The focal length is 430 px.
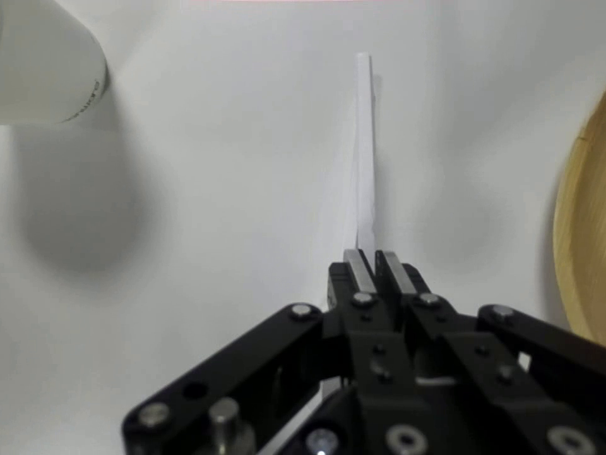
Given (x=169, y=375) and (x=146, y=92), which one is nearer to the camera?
(x=146, y=92)

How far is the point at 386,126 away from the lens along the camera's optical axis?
8.35 inches

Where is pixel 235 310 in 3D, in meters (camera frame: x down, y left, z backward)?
(0.044, 0.036, -0.229)

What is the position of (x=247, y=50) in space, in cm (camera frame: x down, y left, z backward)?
(-8.6, 2.7, -20.9)

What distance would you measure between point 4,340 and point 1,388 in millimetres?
30

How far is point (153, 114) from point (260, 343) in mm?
155

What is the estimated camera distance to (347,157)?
21.5 cm

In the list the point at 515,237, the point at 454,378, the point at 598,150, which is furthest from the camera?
the point at 515,237

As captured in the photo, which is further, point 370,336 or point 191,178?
point 191,178

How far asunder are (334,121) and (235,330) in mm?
121

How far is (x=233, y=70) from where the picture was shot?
211mm

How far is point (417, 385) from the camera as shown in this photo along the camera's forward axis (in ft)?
0.302

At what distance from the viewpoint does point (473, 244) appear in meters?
0.219

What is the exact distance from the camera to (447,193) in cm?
21.5

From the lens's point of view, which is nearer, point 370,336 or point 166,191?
point 370,336

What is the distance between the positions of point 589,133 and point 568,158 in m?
0.013

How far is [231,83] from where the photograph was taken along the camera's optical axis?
21.2cm

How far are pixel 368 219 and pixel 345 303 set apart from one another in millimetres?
63

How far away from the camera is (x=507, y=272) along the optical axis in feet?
0.722

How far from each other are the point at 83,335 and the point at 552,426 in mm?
231

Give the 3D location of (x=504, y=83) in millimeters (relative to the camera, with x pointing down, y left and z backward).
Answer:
(-67, -94, -207)

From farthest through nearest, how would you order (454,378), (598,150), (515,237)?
1. (515,237)
2. (598,150)
3. (454,378)

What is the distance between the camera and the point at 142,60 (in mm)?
212
